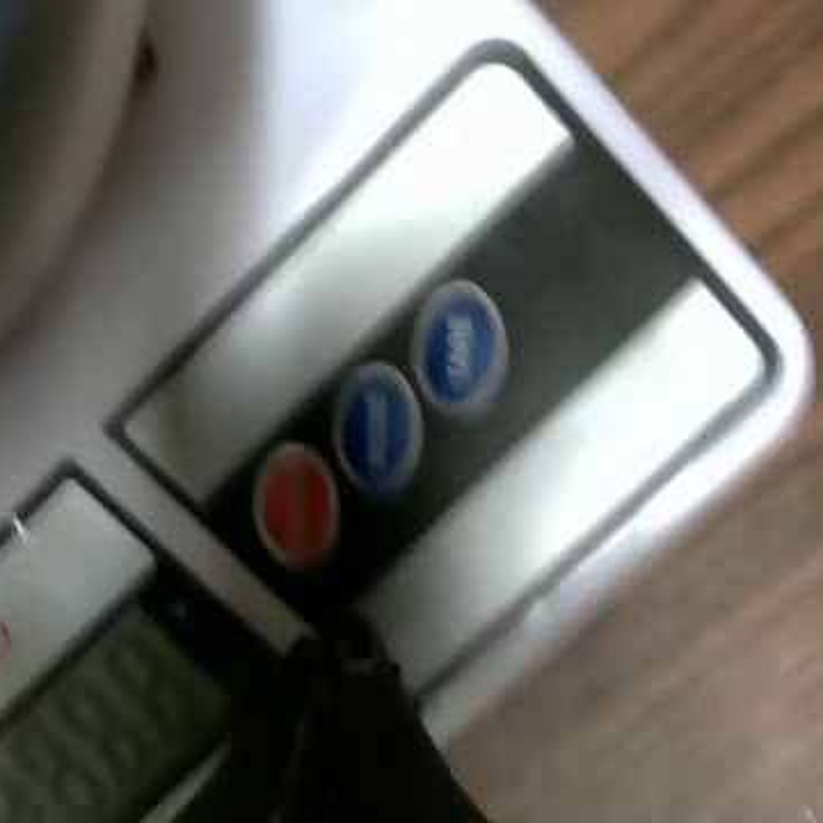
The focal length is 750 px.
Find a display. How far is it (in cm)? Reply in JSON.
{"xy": [67, 721], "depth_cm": 10.1}
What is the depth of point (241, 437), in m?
0.10
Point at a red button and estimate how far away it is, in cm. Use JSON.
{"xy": [293, 504], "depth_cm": 9.6}
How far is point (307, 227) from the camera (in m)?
0.09
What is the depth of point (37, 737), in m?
0.10
